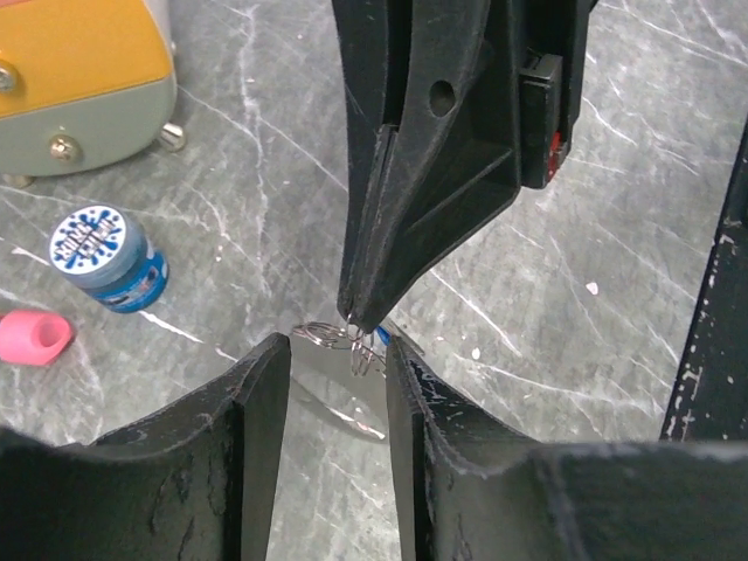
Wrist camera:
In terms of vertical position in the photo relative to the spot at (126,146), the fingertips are further down.
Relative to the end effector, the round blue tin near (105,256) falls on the left.
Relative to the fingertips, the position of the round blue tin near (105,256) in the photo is higher.
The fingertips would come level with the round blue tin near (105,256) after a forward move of 16 centimeters.
